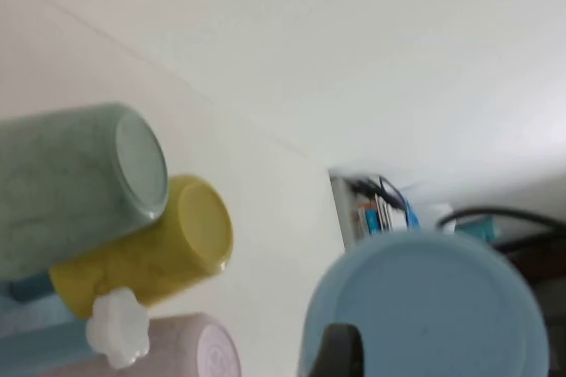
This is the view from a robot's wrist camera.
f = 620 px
Can you estimate how wide the white flower knob actually is? Tell me briefly.
It measures about 2.8 cm.
What's the z-distance of the pale green cup at <60, 187> from the camera? Tell me briefly.
I'd say 27.4 cm.
From the camera, how far is the white flower knob? Tell me briefly.
Looks like 26.0 cm.
How far is the yellow cup at <151, 251> from me, looking through this camera? Tell me briefly.
Estimated at 32.2 cm.
